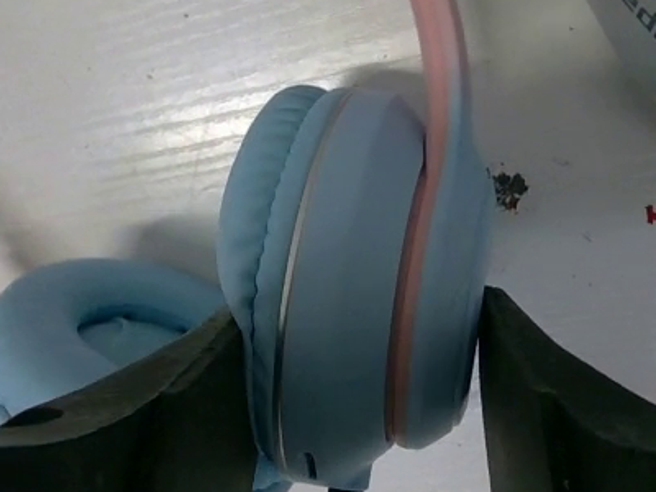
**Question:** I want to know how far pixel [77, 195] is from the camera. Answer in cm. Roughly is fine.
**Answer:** 21cm.

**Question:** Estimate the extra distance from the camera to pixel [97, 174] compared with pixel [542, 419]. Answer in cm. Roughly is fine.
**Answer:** 13cm.

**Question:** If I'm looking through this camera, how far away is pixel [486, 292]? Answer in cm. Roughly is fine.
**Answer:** 14cm.

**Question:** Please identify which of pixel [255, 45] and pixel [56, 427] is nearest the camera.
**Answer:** Pixel [56, 427].

